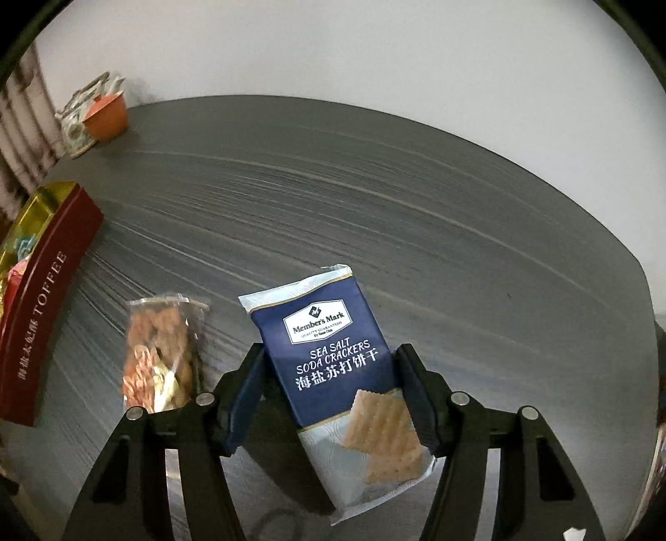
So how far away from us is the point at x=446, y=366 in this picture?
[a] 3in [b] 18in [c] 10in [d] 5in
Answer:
d
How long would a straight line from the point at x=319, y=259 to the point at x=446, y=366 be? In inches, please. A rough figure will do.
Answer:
4in
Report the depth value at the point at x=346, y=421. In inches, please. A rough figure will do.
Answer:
4in
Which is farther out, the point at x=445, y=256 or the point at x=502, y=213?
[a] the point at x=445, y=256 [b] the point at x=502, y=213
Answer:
b
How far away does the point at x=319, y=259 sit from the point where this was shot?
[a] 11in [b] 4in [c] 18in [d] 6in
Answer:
d
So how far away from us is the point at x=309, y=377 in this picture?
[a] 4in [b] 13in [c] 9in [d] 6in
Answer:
a
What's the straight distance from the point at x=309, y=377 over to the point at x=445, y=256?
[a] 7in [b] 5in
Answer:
b
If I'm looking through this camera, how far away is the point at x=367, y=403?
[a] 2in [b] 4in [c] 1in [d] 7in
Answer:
b
